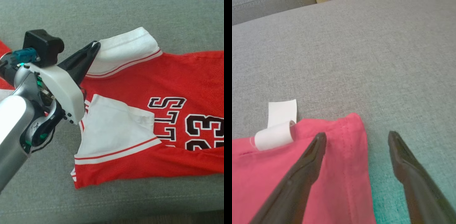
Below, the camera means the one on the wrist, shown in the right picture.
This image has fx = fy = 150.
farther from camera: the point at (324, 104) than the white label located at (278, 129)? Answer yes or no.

Yes.

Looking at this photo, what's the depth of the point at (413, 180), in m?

Close to 0.068m.

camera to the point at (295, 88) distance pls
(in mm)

Depth: 163mm.

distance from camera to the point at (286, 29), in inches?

It's roughly 8.8in from the lens.

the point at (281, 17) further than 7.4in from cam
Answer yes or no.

Yes.

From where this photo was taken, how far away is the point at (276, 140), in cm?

Somewhere near 11.6cm.

